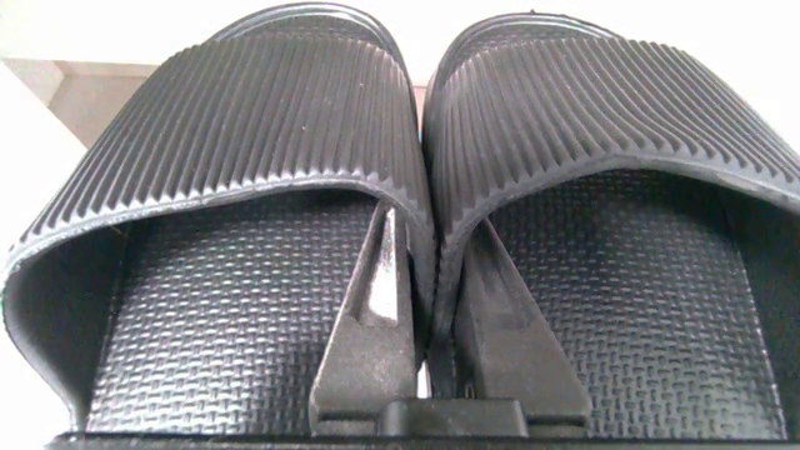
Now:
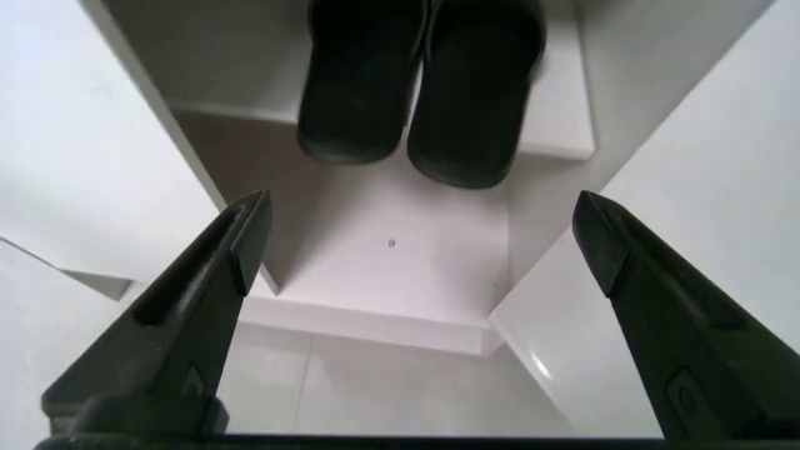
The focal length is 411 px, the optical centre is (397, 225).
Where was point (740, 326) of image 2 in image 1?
on the gripper
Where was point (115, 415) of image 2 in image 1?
on the gripper
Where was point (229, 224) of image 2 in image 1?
on the gripper
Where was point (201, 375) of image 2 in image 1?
on the gripper
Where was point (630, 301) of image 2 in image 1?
on the gripper
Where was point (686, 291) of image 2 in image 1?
on the gripper
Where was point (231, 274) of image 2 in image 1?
on the gripper
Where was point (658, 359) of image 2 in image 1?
on the gripper
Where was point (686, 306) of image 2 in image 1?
on the gripper
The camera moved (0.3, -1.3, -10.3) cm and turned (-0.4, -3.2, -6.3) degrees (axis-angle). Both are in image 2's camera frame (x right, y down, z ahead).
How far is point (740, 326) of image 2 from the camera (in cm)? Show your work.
Same point in image 1: it moves with the camera, so can't triangulate
Estimated depth ≈ 7.6 cm
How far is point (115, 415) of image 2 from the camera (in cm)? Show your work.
Same point in image 1: it moves with the camera, so can't triangulate
Estimated depth ≈ 5.8 cm
